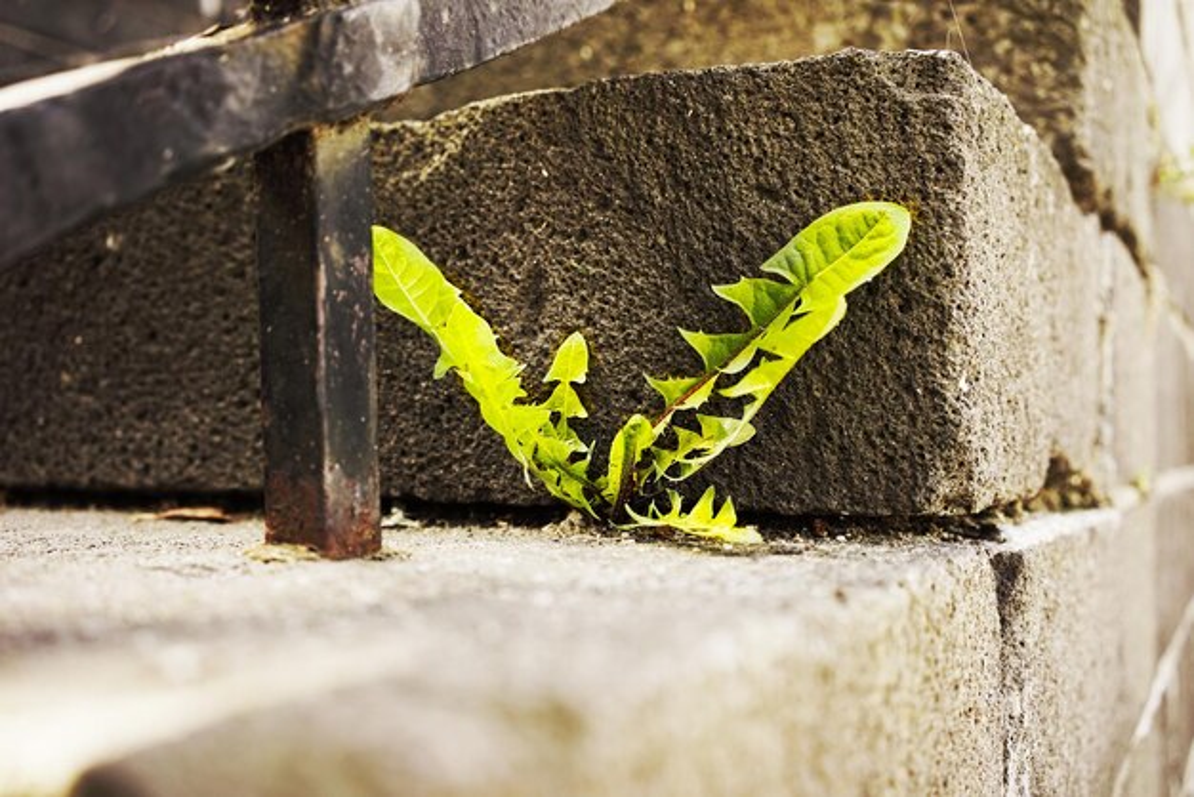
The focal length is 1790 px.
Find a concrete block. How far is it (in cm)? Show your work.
Position in the image: (720, 212)
Edge pixels: (382, 218), (1097, 315)
Apparent size = √((1097 − 382)² + (315 − 218)²) = 722 px
Actual size ≈ 23.8 cm
Depth = focal length × actual size ÷ apparent size = 1790 × 23.8 ÷ 722 = 59.0 cm
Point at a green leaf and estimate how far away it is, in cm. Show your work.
Position in the image: (489, 368)
Edge pixels: (374, 227), (596, 513)
Apparent size = √((596 − 374)² + (513 − 227)²) = 362 px
Actual size ≈ 11.5 cm
Depth = focal length × actual size ÷ apparent size = 1790 × 11.5 ÷ 362 = 56.9 cm
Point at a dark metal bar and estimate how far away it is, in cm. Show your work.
Position in the image: (319, 342)
Edge pixels: (315, 128), (323, 551)
Apparent size = √((323 − 315)² + (551 − 128)²) = 423 px
Actual size ≈ 11.9 cm
Depth = focal length × actual size ÷ apparent size = 1790 × 11.9 ÷ 423 = 50.4 cm
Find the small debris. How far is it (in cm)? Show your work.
Position in the image: (187, 515)
Edge pixels: (134, 515), (229, 515)
Apparent size = 229 − 134 = 95 px
Actual size ≈ 3.6 cm
Depth = focal length × actual size ÷ apparent size = 1790 × 3.6 ÷ 95 = 67.8 cm
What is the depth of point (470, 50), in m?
0.541
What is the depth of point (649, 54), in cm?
75.4
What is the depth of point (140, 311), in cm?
70.7
